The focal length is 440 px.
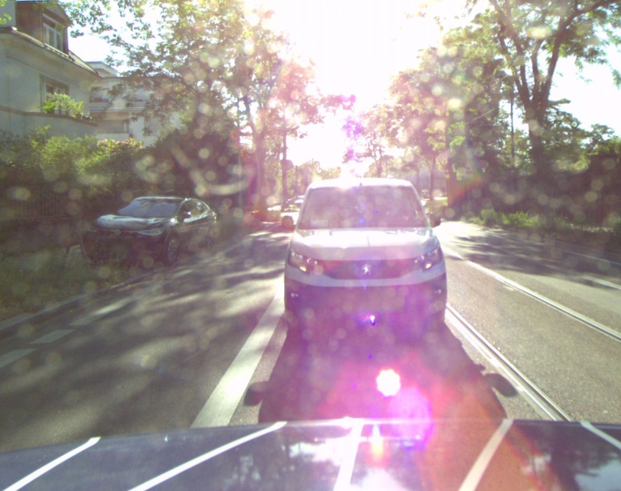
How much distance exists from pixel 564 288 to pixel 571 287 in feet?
0.91

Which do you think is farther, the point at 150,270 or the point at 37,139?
the point at 37,139

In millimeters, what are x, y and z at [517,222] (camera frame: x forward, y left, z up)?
(17208, -8559, 945)

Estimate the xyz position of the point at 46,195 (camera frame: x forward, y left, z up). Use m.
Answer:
(13.89, 7.68, 1.56)

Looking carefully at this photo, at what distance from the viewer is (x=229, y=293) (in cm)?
818

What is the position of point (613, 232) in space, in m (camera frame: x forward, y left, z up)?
(10.54, -7.81, 0.31)

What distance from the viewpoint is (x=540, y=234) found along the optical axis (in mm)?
14343

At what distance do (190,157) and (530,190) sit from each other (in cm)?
2061

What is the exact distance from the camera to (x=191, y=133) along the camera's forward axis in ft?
95.5

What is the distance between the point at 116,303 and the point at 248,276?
2.69 m

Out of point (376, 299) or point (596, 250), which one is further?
point (596, 250)

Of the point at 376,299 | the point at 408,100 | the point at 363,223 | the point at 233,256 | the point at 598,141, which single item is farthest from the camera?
the point at 598,141

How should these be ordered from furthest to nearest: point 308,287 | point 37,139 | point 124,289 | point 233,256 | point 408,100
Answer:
point 408,100
point 37,139
point 233,256
point 124,289
point 308,287

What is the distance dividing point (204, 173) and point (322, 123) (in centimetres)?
1393

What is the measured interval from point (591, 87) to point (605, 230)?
9.84 meters

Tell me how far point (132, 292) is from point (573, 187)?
17953mm

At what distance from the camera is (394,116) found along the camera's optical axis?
147ft

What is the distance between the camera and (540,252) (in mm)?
11483

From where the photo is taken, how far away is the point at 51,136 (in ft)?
65.6

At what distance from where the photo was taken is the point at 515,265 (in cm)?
973

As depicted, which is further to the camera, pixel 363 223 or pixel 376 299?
pixel 363 223

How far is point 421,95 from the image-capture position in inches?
934

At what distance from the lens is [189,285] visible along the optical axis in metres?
9.24
